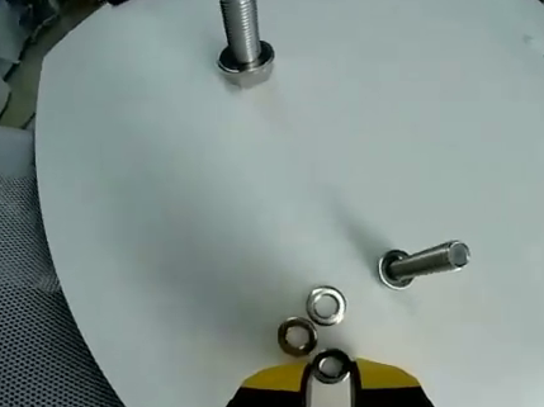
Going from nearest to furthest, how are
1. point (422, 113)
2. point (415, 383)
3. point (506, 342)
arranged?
1. point (415, 383)
2. point (506, 342)
3. point (422, 113)

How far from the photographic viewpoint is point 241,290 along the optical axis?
0.127 m

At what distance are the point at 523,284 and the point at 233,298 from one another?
0.597 feet

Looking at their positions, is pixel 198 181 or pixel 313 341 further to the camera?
pixel 198 181

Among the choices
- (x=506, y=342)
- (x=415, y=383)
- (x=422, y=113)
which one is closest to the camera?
(x=415, y=383)

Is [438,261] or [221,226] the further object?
[221,226]

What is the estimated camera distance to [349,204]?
137 millimetres

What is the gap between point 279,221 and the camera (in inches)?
5.39

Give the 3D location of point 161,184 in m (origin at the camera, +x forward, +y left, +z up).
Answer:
(0.150, 0.066, 0.013)

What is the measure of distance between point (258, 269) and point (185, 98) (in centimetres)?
12.6

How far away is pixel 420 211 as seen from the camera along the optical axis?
0.133 meters

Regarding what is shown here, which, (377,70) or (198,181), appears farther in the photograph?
(377,70)

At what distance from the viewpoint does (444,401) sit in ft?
0.314

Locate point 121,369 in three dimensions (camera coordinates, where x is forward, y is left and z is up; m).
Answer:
(0.117, 0.094, -0.090)

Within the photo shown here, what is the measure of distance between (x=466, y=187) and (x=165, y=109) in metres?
0.203

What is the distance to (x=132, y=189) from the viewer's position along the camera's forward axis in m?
0.151

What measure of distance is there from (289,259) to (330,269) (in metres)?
0.021

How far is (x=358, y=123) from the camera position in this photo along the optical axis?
15.3cm

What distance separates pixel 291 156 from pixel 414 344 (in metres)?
0.122

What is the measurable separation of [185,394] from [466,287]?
16.8 centimetres

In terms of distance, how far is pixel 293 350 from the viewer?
0.374ft

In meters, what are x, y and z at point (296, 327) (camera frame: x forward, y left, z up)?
(0.119, -0.010, -0.059)

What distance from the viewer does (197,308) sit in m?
0.126
